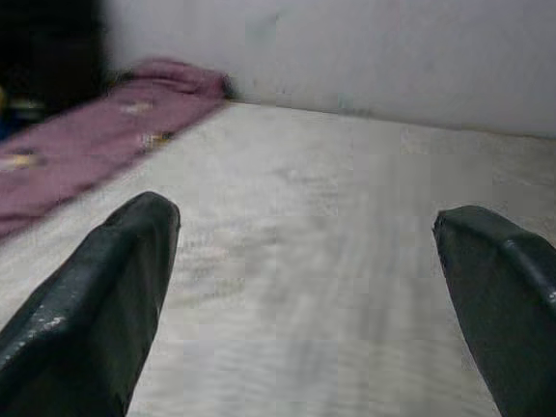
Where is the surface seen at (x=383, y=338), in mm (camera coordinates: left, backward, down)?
(-155, -582, 190)

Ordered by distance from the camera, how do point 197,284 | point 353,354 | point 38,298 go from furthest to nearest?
1. point 197,284
2. point 353,354
3. point 38,298

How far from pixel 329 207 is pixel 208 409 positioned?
0.52 metres

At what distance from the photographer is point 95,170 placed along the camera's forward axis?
38.55 inches

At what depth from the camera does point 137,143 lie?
1.12 meters

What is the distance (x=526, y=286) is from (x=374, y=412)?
0.48m

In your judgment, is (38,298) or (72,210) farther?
(72,210)

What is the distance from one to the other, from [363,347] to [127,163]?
2.545ft

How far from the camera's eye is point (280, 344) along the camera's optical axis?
0.57 metres

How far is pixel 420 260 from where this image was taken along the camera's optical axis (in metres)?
0.74

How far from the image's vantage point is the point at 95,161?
1.02 m

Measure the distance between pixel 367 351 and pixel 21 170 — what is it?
0.93 meters

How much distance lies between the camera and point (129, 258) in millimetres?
71

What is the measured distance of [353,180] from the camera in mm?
1002

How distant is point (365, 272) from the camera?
0.70 m

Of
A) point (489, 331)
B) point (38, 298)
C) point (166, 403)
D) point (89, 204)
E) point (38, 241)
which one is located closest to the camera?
point (38, 298)

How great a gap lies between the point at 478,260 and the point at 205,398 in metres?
0.49

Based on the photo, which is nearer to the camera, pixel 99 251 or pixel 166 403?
pixel 99 251

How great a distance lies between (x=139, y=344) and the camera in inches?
3.11

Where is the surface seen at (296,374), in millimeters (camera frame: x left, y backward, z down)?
(-25, -527, 219)

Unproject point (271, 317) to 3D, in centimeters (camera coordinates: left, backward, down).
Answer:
(1.0, -60.9, 16.6)

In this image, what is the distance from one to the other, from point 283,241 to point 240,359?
278 millimetres

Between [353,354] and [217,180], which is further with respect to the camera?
[217,180]
